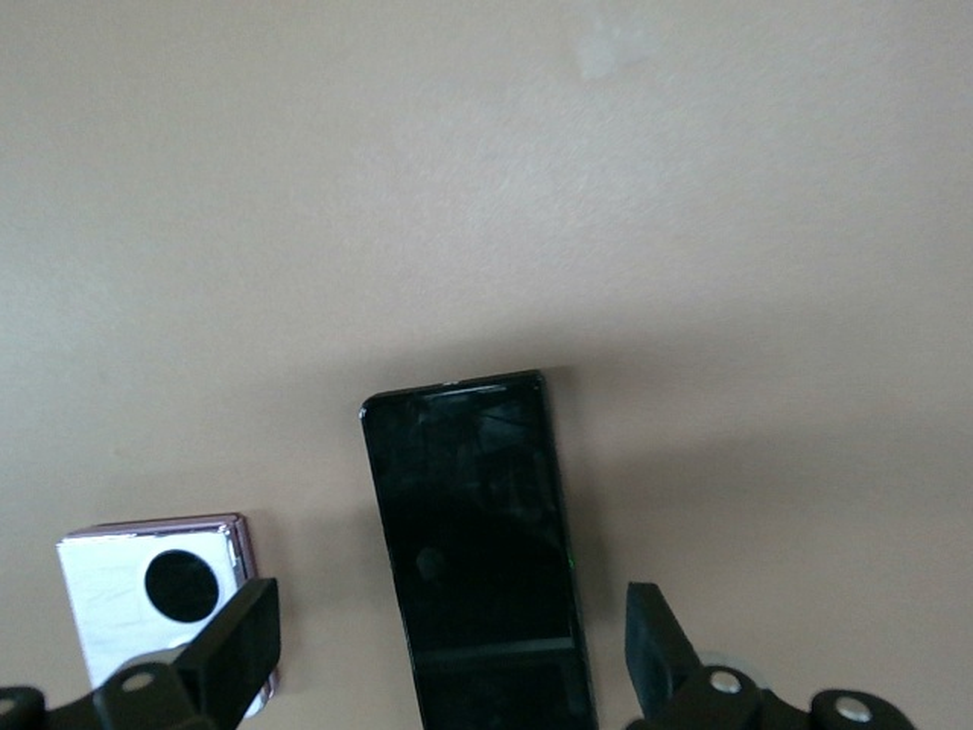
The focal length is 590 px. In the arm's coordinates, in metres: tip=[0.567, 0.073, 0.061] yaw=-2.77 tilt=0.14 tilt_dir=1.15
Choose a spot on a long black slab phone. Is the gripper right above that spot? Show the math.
Long black slab phone: at (479, 548)
Spot straight below the gripper: (479, 510)
Gap right in the image ≈ 0.000 m
Gap up in the image ≈ -0.015 m
Image right, in the arm's axes = (cos(yaw), sin(yaw)) = (cos(-2.77), sin(-2.77)) = (-0.932, -0.363)
Image up, in the arm's axes = (-sin(yaw), cos(yaw)) = (0.363, -0.932)
Move = gap right · image right + gap up · image up = 0.000 · (-0.932, -0.363) + (-0.015) · (0.363, -0.932) = (-0.005, 0.014) m
New position = tip + move = (0.567, 0.073) + (-0.005, 0.014) = (0.562, 0.087) m
Length of the move = √((-0.005)² + 0.014²) = 0.015 m
Lined up (within 0.02 m)? 0.015 < 0.02, so yes
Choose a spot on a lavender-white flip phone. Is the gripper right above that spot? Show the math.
Lavender-white flip phone: at (154, 601)
Spot straight below the gripper: (479, 510)
Gap right in the image ≈ -0.136 m
Gap up in the image ≈ -0.043 m
Image right, in the arm's axes = (cos(yaw), sin(yaw)) = (cos(-2.77), sin(-2.77)) = (-0.932, -0.363)
Image up, in the arm's axes = (-sin(yaw), cos(yaw)) = (0.363, -0.932)
Move = gap right · image right + gap up · image up = -0.136 · (-0.932, -0.363) + (-0.043) · (0.363, -0.932) = (0.111, 0.089) m
New position = tip + move = (0.567, 0.073) + (0.111, 0.089) = (0.678, 0.162) m
Length of the move = √(0.111² + 0.089²) = 0.142 m
Lined up (within 0.02 m)? 0.142 ≥ 0.02, so no
